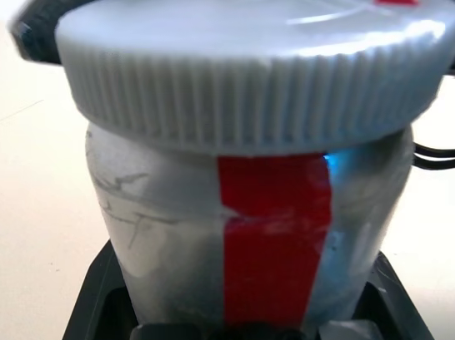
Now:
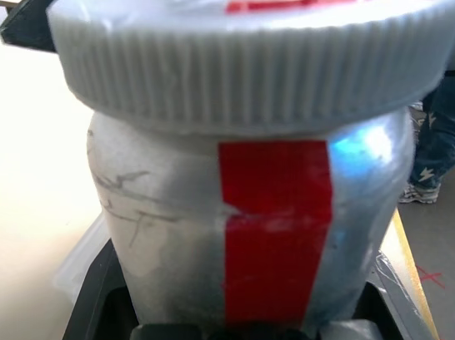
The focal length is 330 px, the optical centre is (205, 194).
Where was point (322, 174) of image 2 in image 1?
moved
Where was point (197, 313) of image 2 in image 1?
on the gripper
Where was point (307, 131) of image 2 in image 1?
moved
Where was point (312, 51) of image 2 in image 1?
moved
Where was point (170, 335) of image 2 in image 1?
on the gripper
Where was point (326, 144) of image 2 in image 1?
moved
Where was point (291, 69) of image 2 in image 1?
moved
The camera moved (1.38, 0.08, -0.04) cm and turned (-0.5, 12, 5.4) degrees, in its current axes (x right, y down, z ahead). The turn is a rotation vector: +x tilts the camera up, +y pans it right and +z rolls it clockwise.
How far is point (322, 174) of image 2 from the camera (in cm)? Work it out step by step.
Same point in image 1: it moved, so can't triangulate
Depth by eye: about 5.1 cm
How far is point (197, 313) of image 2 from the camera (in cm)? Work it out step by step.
Same point in image 1: it moves with the camera, so can't triangulate
Depth by eye: about 6.5 cm
